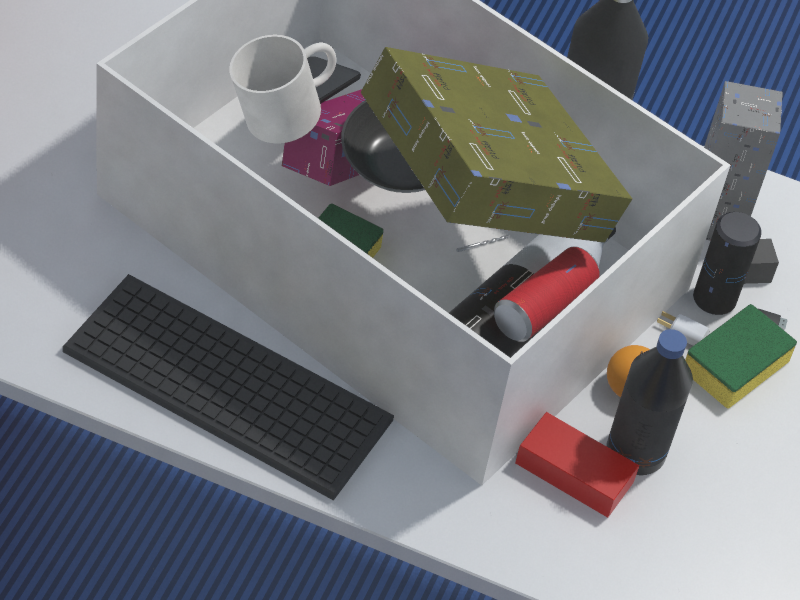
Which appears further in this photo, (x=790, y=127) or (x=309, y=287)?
(x=790, y=127)

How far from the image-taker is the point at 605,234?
7.832ft

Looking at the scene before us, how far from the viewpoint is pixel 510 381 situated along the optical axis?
2232 mm

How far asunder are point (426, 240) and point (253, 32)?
33.8 cm

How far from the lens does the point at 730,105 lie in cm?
250.2

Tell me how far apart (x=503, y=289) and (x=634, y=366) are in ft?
0.652

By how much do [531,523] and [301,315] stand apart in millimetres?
349

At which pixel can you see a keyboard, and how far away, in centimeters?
(230, 386), 239.8 centimeters

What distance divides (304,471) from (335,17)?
677 millimetres

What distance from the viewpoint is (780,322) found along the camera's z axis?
2.558m

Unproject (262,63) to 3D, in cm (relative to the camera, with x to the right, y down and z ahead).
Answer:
(-16.0, -27.5, 249.8)

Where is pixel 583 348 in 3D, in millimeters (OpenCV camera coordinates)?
(203, 54, 2374)

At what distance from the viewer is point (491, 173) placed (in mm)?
2253

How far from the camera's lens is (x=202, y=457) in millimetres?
2354

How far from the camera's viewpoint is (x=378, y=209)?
2.608 m

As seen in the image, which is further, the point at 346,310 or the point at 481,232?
the point at 481,232

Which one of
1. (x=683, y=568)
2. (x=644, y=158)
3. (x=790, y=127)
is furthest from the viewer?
(x=790, y=127)

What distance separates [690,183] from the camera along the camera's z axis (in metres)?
2.468
